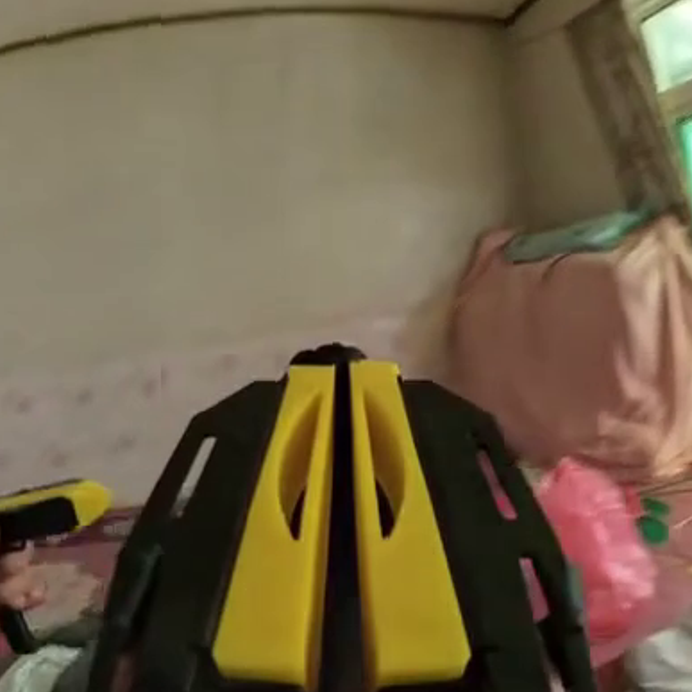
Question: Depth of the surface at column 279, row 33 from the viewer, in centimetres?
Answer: 223.9

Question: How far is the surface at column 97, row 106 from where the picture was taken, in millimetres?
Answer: 2076

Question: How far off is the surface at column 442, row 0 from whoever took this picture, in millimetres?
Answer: 2244

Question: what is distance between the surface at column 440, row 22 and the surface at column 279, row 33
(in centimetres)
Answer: 88.4

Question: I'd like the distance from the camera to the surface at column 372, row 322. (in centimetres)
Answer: 239.8

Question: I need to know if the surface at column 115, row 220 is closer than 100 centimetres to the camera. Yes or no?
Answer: No.

